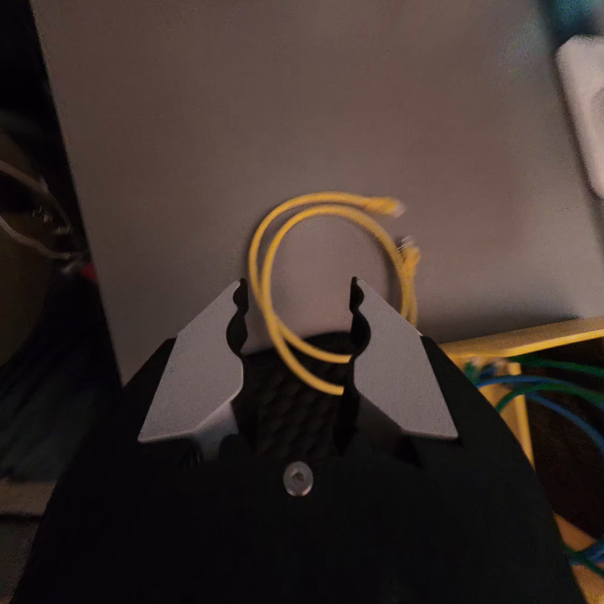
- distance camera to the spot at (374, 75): 0.268 metres
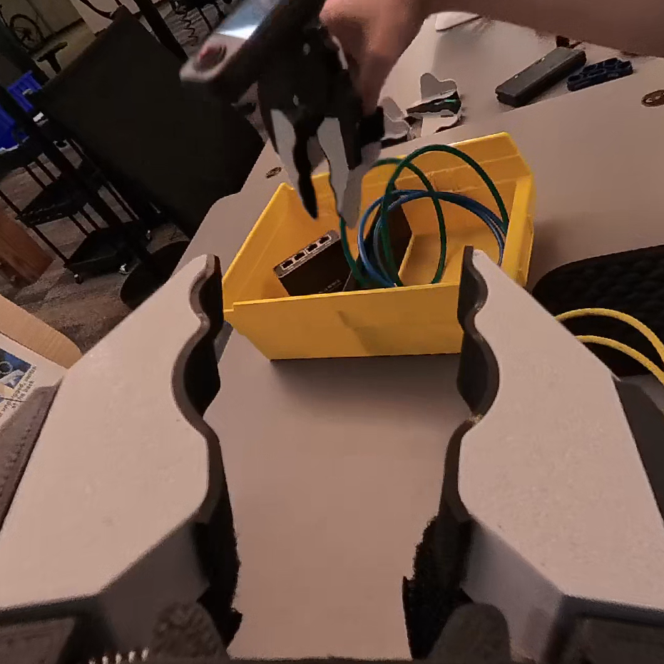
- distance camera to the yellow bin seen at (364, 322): 0.527 metres
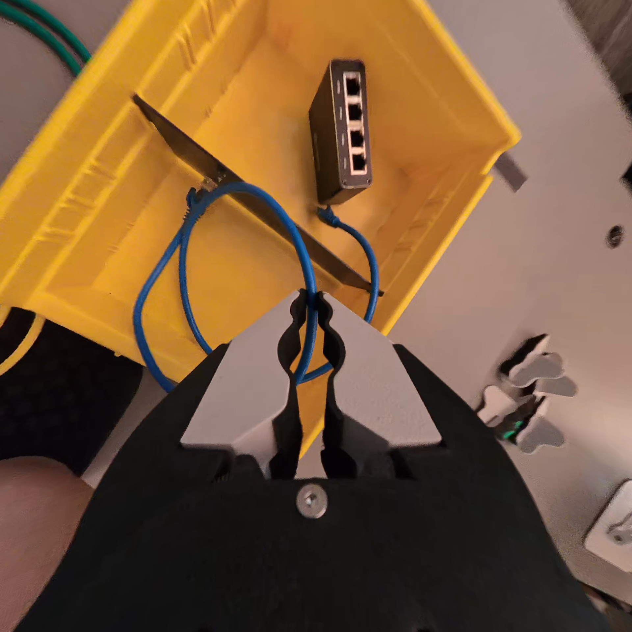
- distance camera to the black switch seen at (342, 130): 0.193 metres
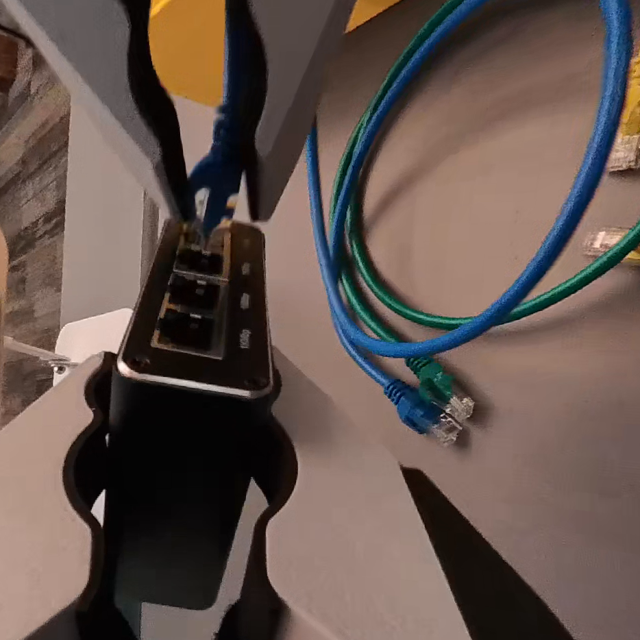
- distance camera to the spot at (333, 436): 0.102 metres
